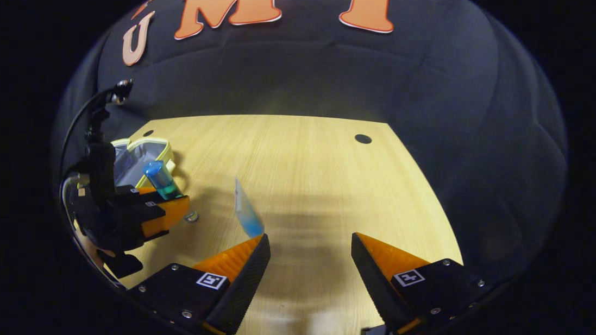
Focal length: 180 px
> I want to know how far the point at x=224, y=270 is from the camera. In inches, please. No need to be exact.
3
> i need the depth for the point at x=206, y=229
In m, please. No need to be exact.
0.27
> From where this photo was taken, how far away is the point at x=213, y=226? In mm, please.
282
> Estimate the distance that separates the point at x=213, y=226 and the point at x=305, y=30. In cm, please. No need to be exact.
59
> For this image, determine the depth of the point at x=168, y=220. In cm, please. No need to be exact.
18
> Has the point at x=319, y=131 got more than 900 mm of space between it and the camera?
no
